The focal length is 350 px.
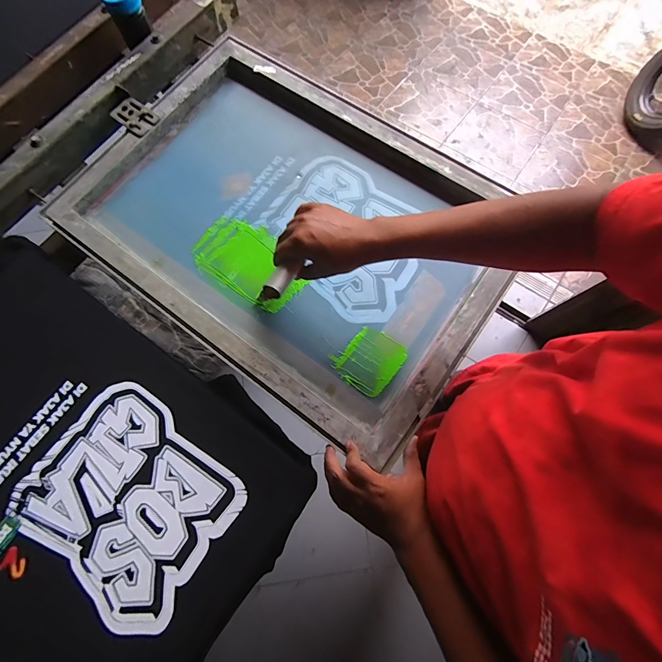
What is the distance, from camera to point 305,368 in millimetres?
517

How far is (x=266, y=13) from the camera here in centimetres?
202.1

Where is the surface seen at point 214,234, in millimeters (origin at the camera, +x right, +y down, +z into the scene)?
(-191, -158, 580)

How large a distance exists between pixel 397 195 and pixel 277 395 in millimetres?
378

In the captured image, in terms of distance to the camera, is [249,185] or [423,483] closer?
[423,483]

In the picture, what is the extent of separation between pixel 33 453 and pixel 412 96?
2112 mm

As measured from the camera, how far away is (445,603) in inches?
14.75

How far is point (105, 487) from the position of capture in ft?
1.560

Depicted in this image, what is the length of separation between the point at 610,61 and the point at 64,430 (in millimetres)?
2968

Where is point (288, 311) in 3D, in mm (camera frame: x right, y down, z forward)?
(-64, -30, 538)

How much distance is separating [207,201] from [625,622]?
2.177 feet

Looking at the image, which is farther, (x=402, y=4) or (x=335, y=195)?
(x=402, y=4)

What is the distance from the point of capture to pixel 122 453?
0.485m

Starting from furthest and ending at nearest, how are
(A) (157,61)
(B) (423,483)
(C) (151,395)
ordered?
(A) (157,61) > (C) (151,395) > (B) (423,483)

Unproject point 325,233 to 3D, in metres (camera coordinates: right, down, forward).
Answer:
(-0.006, -0.110, 0.397)

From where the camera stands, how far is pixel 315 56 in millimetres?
1912

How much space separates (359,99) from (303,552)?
83.03 inches

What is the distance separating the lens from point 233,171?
0.617 m

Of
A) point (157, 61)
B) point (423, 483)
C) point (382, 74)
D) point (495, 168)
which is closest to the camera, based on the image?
point (423, 483)

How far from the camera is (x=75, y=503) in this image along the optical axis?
47.2cm

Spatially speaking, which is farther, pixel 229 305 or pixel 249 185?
pixel 249 185

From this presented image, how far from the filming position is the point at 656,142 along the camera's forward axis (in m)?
1.809

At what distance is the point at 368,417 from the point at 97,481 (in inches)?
14.87
